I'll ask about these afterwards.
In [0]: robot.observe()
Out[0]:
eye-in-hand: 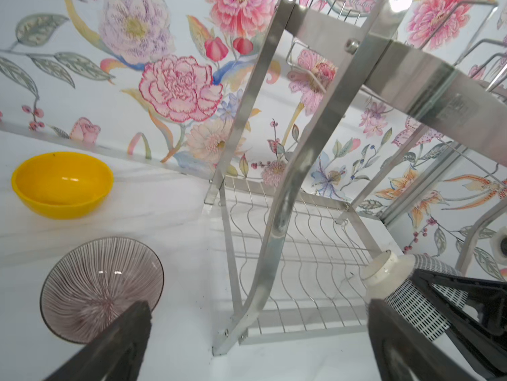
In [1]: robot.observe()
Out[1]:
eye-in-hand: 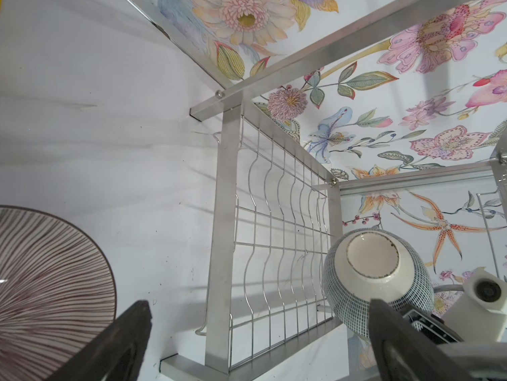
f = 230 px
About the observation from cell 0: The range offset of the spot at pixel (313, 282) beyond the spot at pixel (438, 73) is thirty-three centimetres.
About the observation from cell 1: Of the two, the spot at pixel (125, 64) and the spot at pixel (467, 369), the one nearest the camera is the spot at pixel (467, 369).
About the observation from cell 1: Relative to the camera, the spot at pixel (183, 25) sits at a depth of thirty-two centimetres.
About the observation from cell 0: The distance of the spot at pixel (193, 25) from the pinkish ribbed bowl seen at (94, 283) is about forty-one centimetres.
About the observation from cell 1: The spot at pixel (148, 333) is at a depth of ten centimetres.
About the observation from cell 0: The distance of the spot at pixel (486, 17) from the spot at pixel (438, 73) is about fifty-eight centimetres.
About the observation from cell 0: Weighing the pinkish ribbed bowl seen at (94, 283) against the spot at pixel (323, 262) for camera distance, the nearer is the pinkish ribbed bowl seen at (94, 283).
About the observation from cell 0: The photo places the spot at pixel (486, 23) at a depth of forty-six centimetres.
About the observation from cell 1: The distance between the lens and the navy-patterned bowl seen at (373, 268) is twenty-one centimetres.
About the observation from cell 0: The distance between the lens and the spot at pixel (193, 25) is forty centimetres.
